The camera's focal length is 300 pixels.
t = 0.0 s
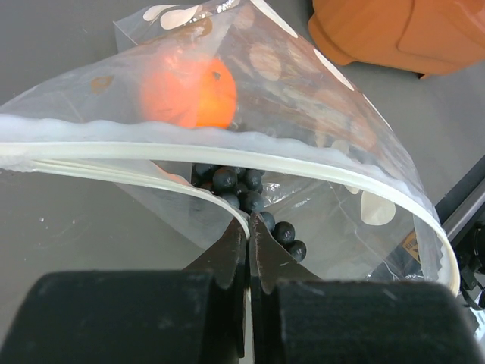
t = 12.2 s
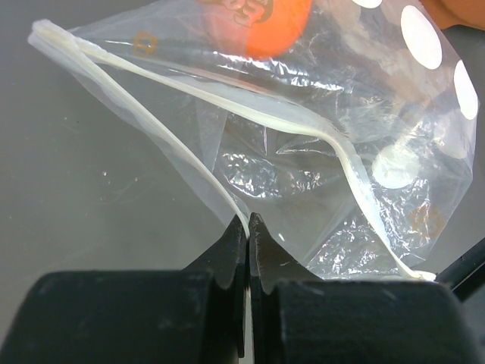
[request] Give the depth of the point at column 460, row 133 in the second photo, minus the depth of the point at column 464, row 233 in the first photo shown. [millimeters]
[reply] -98
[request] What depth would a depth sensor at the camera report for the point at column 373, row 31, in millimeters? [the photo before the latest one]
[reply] 286
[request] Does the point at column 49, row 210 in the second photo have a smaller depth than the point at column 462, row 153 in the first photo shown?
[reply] Yes.
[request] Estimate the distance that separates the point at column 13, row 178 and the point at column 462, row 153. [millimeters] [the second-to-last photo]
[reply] 529
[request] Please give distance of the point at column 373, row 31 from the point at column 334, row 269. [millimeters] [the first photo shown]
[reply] 242
